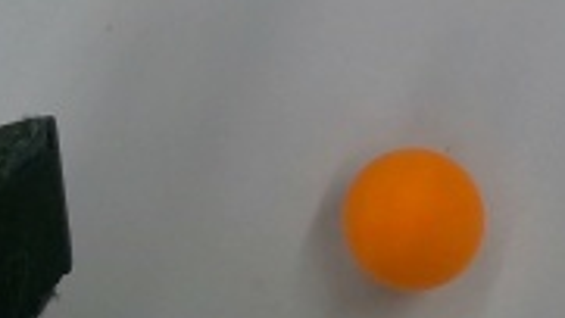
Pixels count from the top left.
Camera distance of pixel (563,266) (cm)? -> Its depth is about 20.5 centimetres.
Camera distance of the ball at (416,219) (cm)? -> Its depth is about 18.0 centimetres.
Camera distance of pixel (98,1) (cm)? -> Its depth is about 25.2 centimetres.
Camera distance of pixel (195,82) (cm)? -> Its depth is about 23.9 centimetres.
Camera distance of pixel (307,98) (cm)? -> Its depth is about 23.1 centimetres.
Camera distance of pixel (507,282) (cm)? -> Its depth is about 20.7 centimetres.
